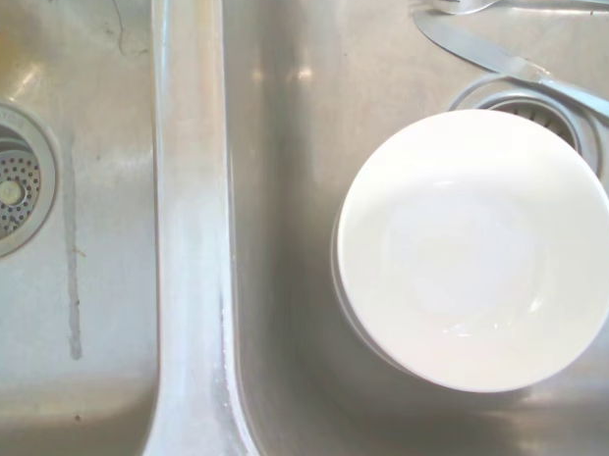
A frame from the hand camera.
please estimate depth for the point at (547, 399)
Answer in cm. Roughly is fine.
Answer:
~42 cm
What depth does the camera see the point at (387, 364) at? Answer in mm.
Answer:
~423 mm
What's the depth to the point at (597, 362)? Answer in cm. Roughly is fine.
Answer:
~42 cm
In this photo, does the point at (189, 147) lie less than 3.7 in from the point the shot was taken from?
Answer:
no
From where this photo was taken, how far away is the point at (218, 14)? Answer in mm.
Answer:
~242 mm
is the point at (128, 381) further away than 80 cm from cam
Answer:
no
